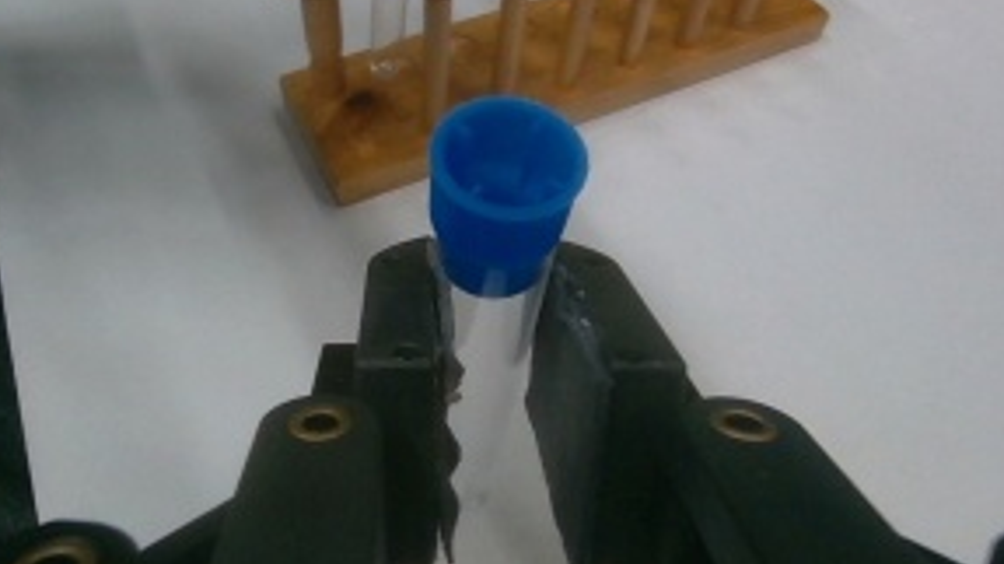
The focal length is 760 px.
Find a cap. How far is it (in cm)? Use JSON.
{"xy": [505, 190], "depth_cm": 7.0}
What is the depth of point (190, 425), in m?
0.241
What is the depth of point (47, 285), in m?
0.276
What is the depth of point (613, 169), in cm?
30.4
